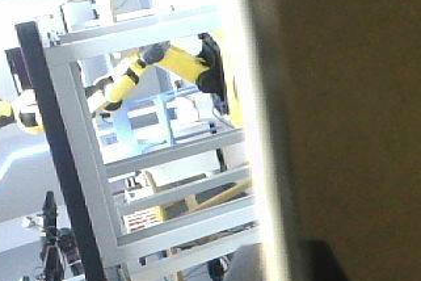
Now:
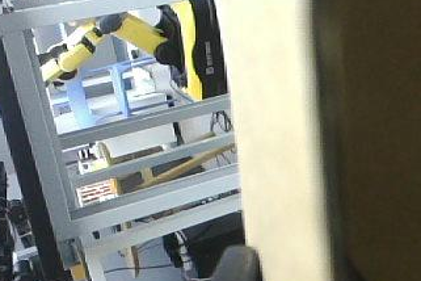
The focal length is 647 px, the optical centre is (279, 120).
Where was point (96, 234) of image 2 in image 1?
[142, 260]
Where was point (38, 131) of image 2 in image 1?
[85, 160]
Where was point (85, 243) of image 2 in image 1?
[132, 269]
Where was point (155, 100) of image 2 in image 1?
[198, 128]
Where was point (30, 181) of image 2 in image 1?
[78, 209]
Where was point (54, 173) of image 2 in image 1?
[101, 201]
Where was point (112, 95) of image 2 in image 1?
[156, 125]
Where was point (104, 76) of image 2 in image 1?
[149, 107]
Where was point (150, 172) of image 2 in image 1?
[194, 199]
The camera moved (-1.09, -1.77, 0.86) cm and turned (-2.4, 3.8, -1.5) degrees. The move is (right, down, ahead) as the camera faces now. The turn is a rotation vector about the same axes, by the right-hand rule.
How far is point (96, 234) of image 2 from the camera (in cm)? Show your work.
Same point in image 1: (142, 260)
Lens distortion: small
With the camera's turn undone = (142, 260) rotated by (2.4, -3.8, 1.5) degrees = (94, 230)
Shift in y = 230 - 234 = -4 px, too small to triangulate
Depth by eye: about 321.9 cm
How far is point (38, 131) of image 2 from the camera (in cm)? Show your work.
Same point in image 1: (85, 160)
Lens distortion: small
With the camera's turn undone = (85, 160) rotated by (2.4, -3.8, 1.5) degrees = (37, 128)
Shift in y = 128 - 131 = -3 px, too small to triangulate
Depth by eye: about 288.6 cm
